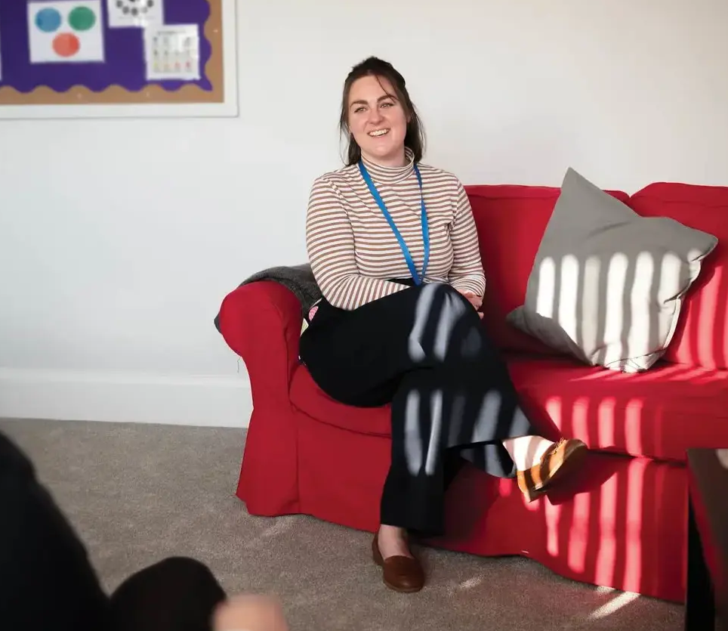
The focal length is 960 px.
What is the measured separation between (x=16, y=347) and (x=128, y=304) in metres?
0.48

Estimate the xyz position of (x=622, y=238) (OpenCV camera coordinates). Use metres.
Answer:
(0.65, -0.19, 2.42)

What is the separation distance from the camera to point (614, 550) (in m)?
2.12

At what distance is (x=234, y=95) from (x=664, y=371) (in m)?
1.75

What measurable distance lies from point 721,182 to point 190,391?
6.34 ft

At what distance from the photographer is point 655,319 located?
2356 millimetres

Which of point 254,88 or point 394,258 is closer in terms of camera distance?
point 394,258

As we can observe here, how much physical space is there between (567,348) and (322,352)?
24.3 inches

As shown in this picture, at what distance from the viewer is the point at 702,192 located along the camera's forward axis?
2.53m

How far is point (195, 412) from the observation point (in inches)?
136

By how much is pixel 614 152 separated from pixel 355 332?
1.32 m

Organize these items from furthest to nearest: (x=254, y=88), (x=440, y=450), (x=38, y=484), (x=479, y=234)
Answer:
(x=254, y=88) → (x=479, y=234) → (x=440, y=450) → (x=38, y=484)

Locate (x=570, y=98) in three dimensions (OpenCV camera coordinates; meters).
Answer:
(0.68, -0.71, 3.14)

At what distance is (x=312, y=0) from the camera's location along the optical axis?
3.22 meters

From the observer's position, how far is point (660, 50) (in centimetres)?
306

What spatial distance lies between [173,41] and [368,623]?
2.14m

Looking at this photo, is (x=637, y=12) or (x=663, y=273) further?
(x=637, y=12)

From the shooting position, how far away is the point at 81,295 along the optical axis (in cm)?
352

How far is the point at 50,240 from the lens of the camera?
3.50 metres

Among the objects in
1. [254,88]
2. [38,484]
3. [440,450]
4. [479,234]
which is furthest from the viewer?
[254,88]

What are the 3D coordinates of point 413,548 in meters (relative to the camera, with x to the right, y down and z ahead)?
(0.12, 0.55, 2.34)

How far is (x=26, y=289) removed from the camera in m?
3.55
